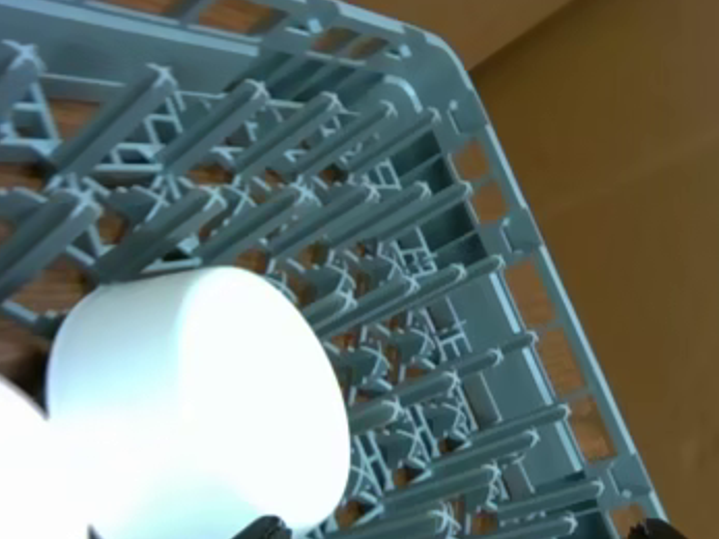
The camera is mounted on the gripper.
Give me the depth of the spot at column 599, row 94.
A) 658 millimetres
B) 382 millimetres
A
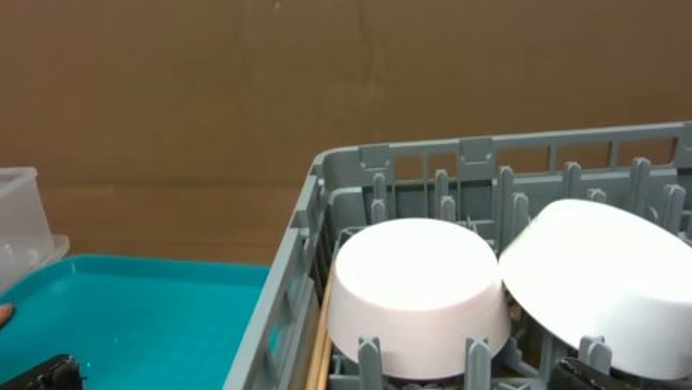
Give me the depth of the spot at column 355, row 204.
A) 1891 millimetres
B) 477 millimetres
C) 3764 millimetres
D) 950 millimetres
B
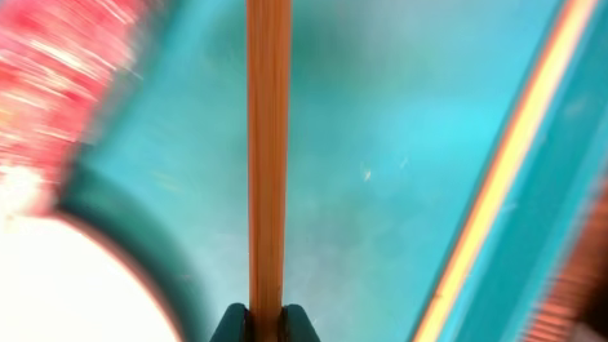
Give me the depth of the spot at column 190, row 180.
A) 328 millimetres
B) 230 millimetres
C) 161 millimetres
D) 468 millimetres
C
